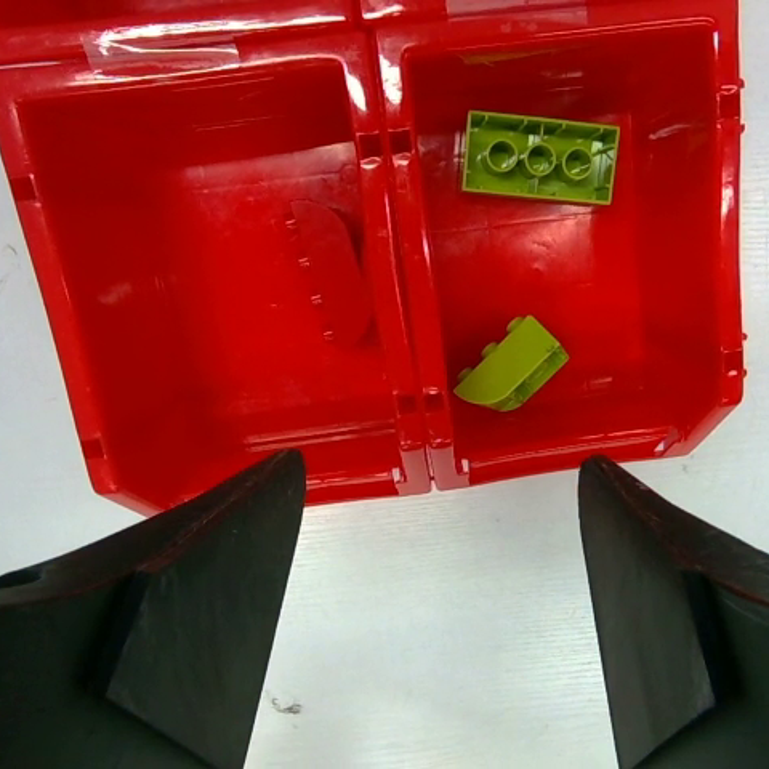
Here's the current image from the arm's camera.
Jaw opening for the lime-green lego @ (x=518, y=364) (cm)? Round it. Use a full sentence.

The estimated width of the lime-green lego @ (x=518, y=364) is 4 centimeters.

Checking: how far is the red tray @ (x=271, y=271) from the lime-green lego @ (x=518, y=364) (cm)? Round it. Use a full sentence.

The estimated distance from the lime-green lego @ (x=518, y=364) to the red tray @ (x=271, y=271) is 12 centimeters.

